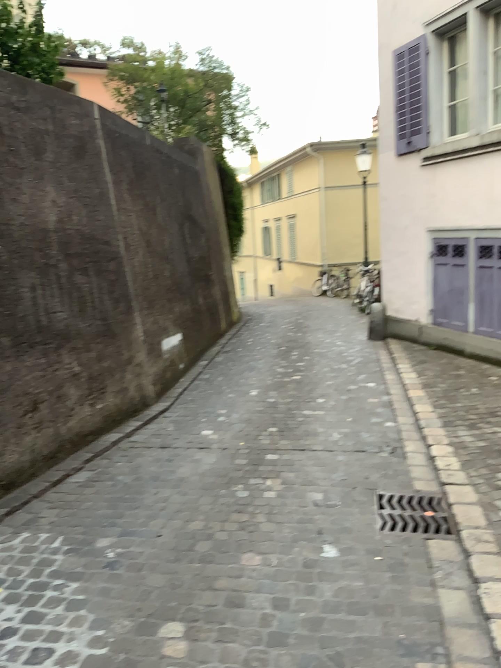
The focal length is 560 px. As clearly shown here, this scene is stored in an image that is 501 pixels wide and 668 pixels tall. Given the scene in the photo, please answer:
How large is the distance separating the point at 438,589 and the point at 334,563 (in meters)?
0.46

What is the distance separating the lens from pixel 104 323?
15.4 ft

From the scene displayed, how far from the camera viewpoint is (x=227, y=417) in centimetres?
484

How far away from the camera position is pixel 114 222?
4.98m

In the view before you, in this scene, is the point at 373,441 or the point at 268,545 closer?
the point at 268,545

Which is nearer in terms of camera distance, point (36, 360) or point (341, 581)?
point (341, 581)

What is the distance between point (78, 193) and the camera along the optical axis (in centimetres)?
448

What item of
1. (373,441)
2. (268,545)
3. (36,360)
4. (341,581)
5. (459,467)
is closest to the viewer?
(341,581)

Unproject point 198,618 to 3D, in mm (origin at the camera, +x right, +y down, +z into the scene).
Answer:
(-210, 1133, 2215)

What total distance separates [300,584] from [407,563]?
0.51 metres

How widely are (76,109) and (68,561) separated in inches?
135

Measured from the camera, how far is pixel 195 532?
9.51 ft

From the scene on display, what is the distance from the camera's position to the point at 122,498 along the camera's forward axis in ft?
11.0

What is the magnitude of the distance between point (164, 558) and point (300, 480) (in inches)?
44.4

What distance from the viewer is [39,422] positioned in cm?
376

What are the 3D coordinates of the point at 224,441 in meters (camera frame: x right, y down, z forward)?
(-0.21, 0.83, 4.26)

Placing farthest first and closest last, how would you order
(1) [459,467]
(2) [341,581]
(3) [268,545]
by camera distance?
1. (1) [459,467]
2. (3) [268,545]
3. (2) [341,581]

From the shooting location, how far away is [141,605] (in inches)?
91.0

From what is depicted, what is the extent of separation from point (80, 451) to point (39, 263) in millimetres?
1384

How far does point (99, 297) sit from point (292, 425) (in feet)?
6.27

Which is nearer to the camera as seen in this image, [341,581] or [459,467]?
[341,581]

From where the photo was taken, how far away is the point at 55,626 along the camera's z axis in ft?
7.25

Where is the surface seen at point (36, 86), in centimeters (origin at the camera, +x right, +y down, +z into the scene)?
(-154, -176, 401)
